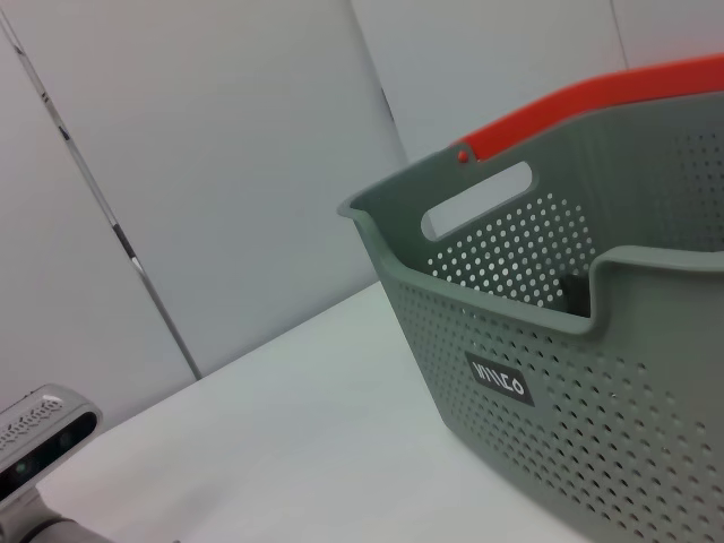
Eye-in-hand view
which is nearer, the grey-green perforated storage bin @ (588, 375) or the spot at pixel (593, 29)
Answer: the grey-green perforated storage bin @ (588, 375)
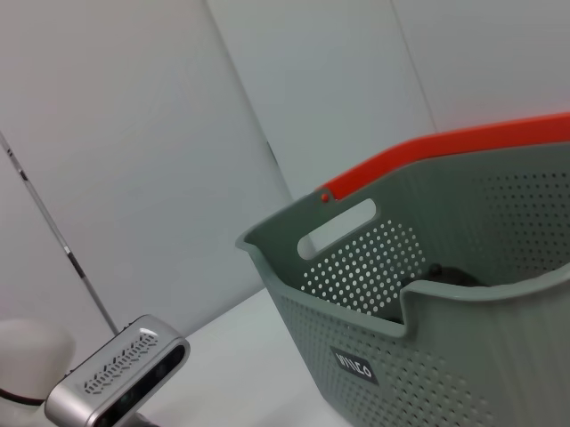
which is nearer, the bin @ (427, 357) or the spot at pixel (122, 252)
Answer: the bin @ (427, 357)
